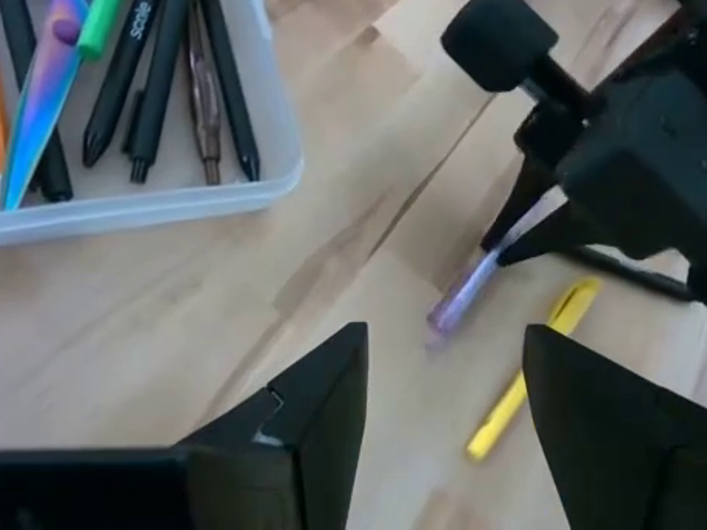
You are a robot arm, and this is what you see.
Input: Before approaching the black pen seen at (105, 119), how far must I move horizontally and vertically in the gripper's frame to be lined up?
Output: left 13.3 cm, up 3.9 cm
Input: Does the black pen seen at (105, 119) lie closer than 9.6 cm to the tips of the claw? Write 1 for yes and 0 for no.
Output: 0
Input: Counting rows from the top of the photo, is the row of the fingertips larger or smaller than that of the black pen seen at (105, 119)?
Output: larger
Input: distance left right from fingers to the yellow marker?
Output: right 9.1 cm
